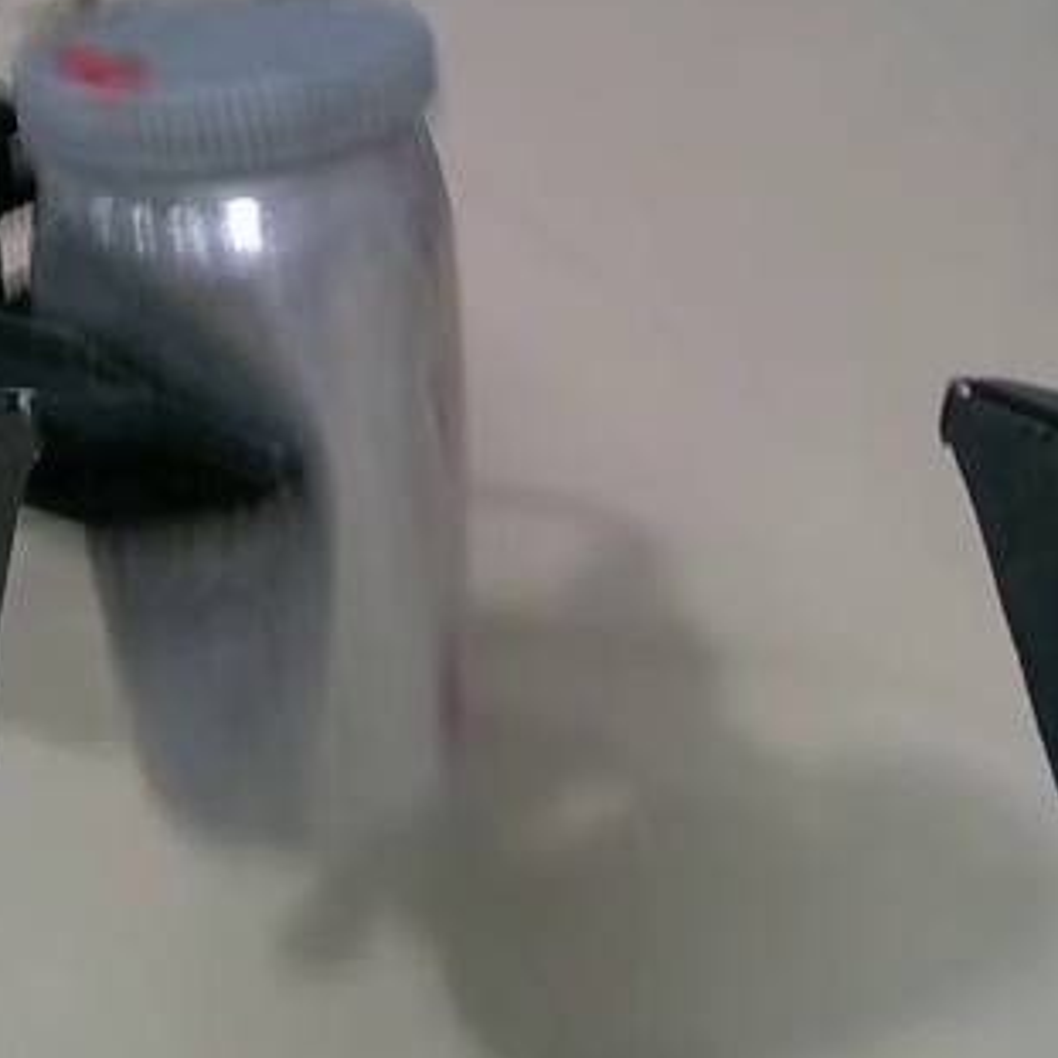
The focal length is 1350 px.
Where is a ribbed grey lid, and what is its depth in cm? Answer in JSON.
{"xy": [202, 86], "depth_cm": 15.5}
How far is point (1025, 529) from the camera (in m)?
0.09
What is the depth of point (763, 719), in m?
0.30
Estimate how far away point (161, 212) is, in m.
0.16
